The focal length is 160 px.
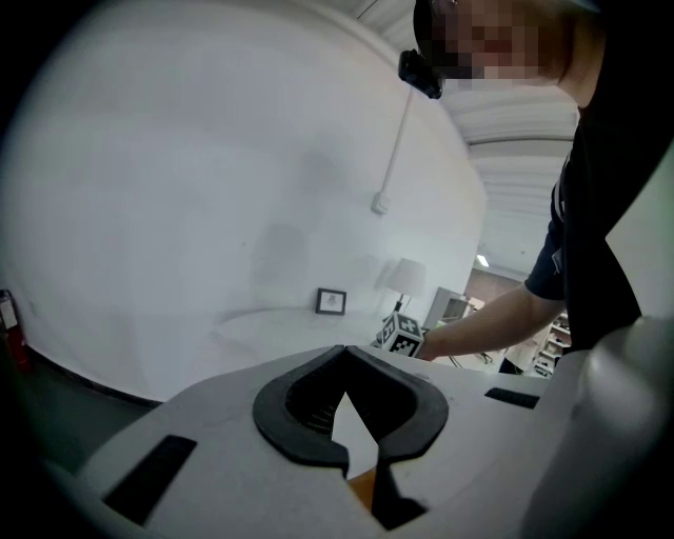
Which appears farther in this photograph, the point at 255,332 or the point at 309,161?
the point at 309,161

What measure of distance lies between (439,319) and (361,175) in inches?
52.53

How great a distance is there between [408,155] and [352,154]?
0.412 meters

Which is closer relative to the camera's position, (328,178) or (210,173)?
(210,173)

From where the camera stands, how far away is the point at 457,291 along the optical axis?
1.690 m

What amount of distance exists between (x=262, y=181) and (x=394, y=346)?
62.5 centimetres

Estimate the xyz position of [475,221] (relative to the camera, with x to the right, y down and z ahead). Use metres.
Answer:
(1.651, -0.577, 1.568)

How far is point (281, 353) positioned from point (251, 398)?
1.264 ft

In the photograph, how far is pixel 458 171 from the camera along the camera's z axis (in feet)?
3.706

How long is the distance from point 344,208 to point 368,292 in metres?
0.457

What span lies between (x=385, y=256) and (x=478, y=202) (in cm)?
178.7

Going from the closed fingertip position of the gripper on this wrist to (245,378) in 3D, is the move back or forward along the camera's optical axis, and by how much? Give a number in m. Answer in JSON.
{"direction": "back", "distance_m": 0.051}

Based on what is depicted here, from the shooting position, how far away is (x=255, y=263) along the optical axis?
54.0 cm

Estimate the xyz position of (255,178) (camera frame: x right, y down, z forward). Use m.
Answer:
(-0.294, -0.311, 0.468)

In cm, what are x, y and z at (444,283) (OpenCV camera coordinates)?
(102.7, 15.1, 140.5)

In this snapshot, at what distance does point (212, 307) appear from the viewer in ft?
1.588

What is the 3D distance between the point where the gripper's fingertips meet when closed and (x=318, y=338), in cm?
43.4

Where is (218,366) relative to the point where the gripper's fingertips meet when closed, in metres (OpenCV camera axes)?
(-0.257, 0.148, 0.136)

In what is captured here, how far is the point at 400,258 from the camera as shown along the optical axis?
942 millimetres

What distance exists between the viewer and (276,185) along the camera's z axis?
0.510 meters

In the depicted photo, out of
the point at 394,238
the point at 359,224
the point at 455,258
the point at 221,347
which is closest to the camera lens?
the point at 221,347

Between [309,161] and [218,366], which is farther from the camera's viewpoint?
[309,161]

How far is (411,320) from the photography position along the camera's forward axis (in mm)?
331

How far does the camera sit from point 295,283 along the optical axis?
2.100ft

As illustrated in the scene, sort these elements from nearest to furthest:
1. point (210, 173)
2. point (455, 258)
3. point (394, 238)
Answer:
point (210, 173) → point (394, 238) → point (455, 258)

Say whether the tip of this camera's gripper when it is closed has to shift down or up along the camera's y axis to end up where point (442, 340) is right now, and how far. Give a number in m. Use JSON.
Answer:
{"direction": "down", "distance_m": 0.091}

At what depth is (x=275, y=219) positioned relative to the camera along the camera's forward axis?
1.774ft
